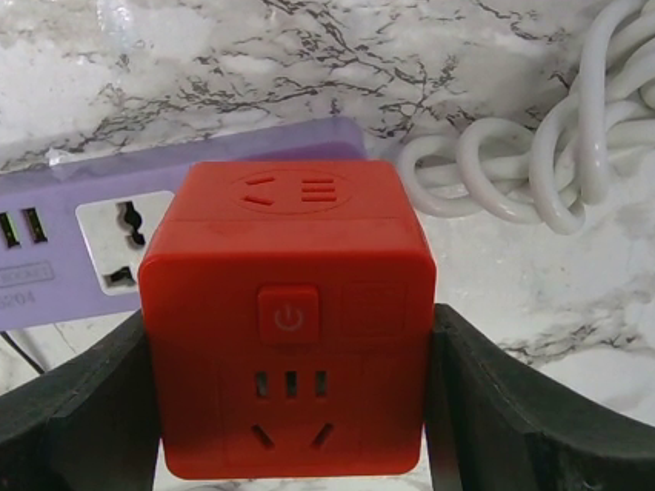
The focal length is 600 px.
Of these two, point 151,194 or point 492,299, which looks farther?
point 492,299

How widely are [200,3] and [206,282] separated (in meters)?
0.125

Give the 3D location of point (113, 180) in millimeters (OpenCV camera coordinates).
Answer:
(-70, -21, 196)

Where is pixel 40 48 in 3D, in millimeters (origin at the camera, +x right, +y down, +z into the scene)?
(-99, -68, 206)

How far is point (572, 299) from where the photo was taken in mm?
249

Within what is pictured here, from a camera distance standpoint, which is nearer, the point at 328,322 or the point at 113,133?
the point at 328,322

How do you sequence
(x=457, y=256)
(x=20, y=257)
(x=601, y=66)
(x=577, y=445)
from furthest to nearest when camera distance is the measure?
(x=457, y=256) → (x=20, y=257) → (x=601, y=66) → (x=577, y=445)

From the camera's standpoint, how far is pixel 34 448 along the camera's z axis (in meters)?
0.076

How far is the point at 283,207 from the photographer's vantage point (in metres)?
0.135

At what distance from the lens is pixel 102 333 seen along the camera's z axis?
25.0 centimetres

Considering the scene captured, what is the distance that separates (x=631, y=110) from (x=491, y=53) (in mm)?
52

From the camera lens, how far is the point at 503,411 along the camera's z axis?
0.278 ft

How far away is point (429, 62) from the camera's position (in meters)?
0.211

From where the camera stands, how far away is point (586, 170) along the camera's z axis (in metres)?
0.178

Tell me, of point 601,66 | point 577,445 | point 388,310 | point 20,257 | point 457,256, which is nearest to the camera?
point 577,445

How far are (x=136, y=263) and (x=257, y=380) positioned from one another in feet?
0.322

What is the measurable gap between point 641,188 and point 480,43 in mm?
86

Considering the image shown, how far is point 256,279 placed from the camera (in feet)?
0.381

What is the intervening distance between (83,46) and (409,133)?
0.388 ft

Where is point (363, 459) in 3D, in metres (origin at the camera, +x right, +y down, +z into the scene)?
(0.008, 0.048, 0.135)

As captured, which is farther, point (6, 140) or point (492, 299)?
point (492, 299)

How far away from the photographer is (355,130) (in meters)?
0.211

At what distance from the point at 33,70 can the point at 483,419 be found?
19.2 centimetres
